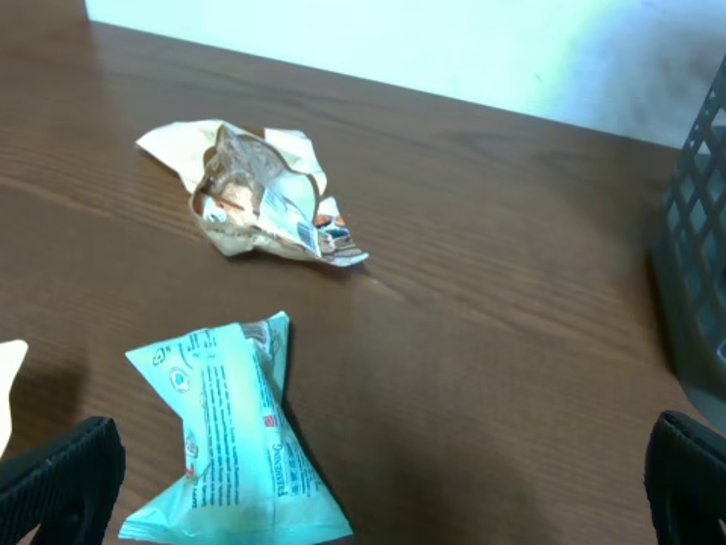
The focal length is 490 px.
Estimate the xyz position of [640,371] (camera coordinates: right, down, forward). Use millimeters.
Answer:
(173, 62, 307)

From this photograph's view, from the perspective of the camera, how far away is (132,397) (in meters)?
0.25

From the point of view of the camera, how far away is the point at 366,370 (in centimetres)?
28.4

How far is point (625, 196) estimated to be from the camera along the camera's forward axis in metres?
0.47

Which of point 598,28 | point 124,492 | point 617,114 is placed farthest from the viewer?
point 617,114

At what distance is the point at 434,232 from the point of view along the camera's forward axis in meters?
0.39

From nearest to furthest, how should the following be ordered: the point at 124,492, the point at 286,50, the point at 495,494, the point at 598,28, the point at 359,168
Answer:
the point at 124,492
the point at 495,494
the point at 359,168
the point at 598,28
the point at 286,50

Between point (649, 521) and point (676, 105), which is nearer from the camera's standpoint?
point (649, 521)

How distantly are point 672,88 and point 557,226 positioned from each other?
0.837 feet

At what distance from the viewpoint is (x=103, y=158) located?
41.2 centimetres

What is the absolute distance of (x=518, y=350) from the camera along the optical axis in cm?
30.8

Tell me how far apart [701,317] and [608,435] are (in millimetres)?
84

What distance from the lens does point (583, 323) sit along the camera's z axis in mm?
333

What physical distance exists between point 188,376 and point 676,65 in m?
0.56

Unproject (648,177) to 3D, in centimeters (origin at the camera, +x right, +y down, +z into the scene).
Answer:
(28.7, -9.5, 49.7)

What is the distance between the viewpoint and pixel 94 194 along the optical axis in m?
0.37

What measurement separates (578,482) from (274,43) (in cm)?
57.8

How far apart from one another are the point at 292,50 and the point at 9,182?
36.5 cm

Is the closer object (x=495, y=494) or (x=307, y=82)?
(x=495, y=494)

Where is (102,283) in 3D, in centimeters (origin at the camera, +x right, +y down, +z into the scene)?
(-16.6, 0.7, 30.8)

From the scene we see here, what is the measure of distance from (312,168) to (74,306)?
8.46 inches

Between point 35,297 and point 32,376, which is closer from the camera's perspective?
point 32,376

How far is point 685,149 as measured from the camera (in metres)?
0.35
